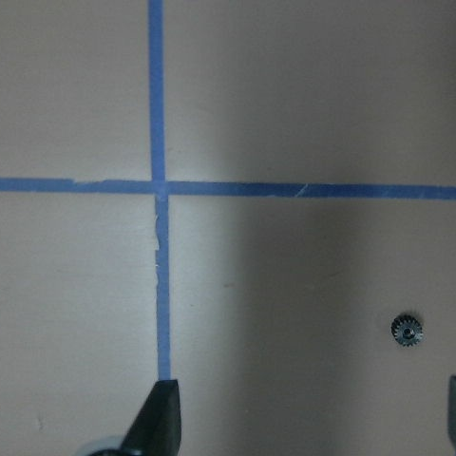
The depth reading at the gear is 34 cm.
